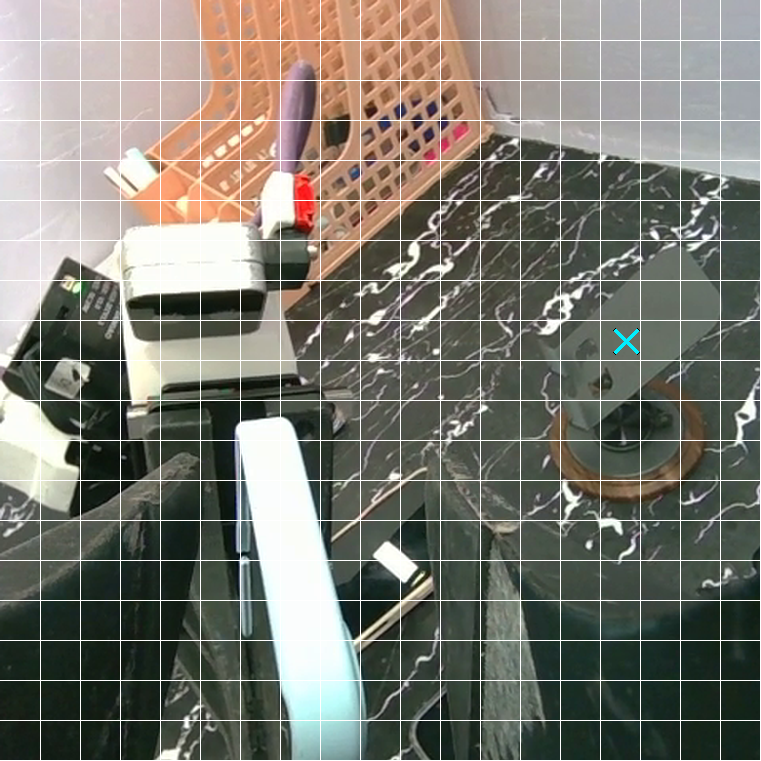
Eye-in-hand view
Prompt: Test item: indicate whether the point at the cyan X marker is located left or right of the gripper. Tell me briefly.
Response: That's right.

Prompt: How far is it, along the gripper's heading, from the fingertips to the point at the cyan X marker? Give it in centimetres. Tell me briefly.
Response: 17.9 cm or so.

